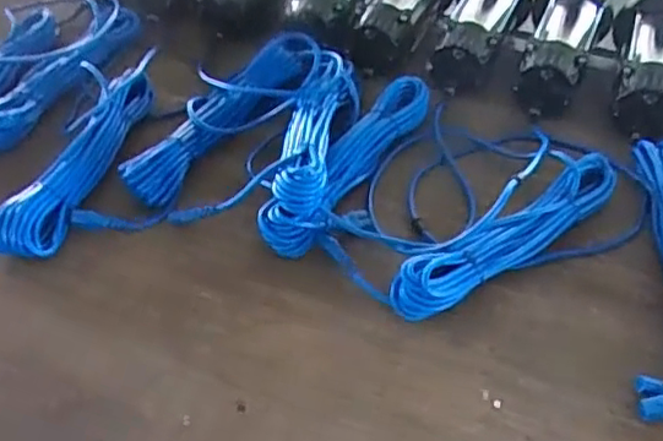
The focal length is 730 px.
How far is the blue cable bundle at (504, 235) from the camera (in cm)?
84.6
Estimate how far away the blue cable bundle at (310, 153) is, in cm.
94.2
